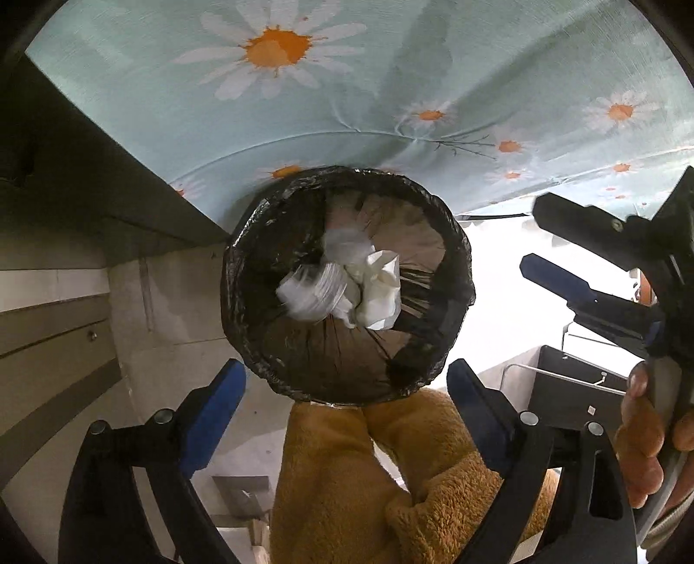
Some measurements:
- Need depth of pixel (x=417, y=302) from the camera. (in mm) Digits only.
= 334
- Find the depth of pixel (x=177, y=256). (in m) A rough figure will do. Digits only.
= 0.65
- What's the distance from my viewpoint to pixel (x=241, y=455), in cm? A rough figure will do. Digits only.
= 75
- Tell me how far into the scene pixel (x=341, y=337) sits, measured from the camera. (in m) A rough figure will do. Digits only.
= 0.34
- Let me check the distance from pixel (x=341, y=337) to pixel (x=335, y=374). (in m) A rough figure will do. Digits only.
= 0.06
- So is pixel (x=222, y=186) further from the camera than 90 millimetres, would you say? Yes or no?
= Yes.
